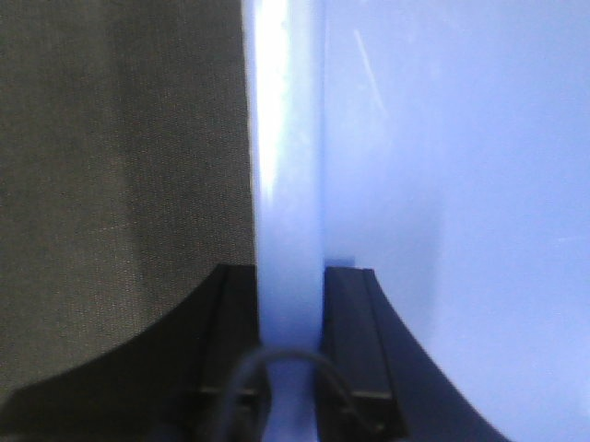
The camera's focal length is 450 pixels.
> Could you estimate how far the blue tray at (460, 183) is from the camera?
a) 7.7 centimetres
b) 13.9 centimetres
b
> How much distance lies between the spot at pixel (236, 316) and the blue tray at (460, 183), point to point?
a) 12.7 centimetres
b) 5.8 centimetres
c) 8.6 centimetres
c
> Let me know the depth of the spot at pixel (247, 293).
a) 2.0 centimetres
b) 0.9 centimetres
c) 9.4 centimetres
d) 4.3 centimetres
c
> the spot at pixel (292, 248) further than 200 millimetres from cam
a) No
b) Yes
a
